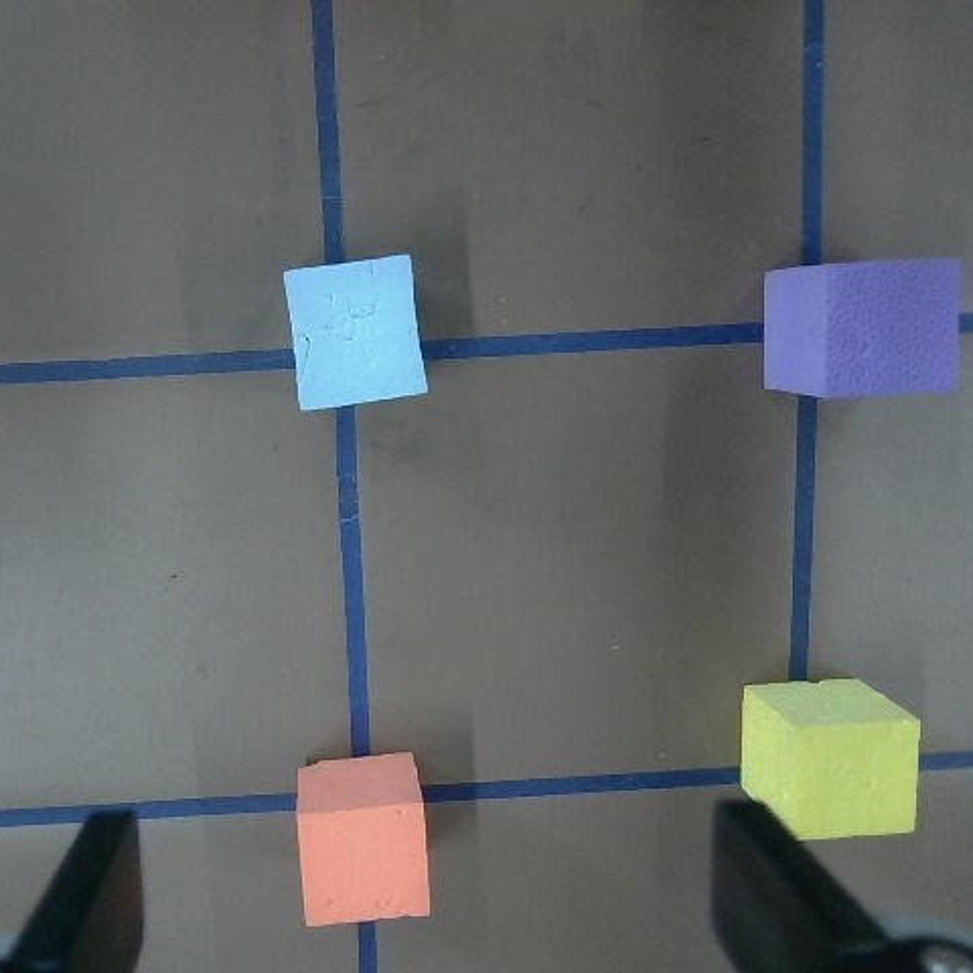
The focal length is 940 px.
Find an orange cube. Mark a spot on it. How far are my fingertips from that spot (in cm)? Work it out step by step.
Where the fingertips would meet: at (422, 832), depth ≈ 16.0 cm
Orange cube: at (361, 832), depth ≈ 45.2 cm
Forward = object depth − fingertip depth = 45.2 − 16.0 = 29.2 cm
Right of the fingertips ≈ -0.9 cm
Down from the fingertips ≈ 11.0 cm
Total distance = √(forward² + right² + down²) = √(29.2² + (-0.9)² + 11.0²) = 31.2 cm
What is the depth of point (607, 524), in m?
0.49
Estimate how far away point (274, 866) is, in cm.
51.8
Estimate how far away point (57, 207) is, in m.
0.46
